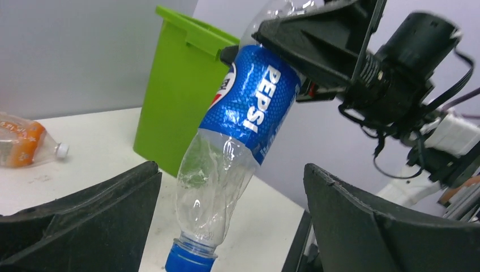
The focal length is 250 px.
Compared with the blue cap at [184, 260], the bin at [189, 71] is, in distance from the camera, farther.
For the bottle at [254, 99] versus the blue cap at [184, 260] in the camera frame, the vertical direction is up.
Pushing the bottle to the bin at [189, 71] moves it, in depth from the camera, farther
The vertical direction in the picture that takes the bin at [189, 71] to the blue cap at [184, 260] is down.
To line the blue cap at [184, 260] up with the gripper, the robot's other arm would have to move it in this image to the right.
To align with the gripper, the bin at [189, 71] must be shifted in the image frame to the right.
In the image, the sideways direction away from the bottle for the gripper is left.
